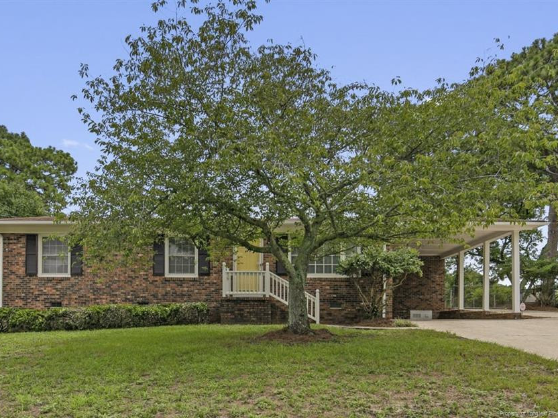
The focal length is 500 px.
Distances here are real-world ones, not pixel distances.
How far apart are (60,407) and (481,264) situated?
24.8 meters

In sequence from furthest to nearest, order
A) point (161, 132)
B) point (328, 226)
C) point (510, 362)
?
point (328, 226)
point (161, 132)
point (510, 362)

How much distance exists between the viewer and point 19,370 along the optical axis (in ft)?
21.9

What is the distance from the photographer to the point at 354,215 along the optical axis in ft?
28.2

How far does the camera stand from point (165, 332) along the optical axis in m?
10.6

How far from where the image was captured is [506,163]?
7.14 m

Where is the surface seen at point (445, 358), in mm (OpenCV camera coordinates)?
(2319, 2077, 7063)

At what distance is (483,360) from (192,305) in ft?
26.3

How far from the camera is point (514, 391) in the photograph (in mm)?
5252

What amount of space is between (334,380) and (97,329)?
25.5ft

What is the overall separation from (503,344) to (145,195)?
6.34 metres

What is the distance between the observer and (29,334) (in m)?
10.9

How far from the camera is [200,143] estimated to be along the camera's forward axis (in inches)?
307

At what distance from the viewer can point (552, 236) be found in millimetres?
22352

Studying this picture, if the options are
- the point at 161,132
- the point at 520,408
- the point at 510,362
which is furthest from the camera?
the point at 161,132

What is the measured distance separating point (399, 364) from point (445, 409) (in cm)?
198

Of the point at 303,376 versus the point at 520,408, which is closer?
the point at 520,408

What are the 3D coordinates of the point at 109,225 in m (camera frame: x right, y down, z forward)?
(-2.66, 0.26, 7.89)

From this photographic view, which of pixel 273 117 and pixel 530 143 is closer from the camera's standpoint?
pixel 530 143

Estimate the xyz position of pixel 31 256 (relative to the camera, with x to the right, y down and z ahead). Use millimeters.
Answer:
(-7074, 1368, 14303)

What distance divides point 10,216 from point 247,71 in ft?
66.8

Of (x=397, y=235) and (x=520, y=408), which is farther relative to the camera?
(x=397, y=235)

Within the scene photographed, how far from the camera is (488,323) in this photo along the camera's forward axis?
512 inches
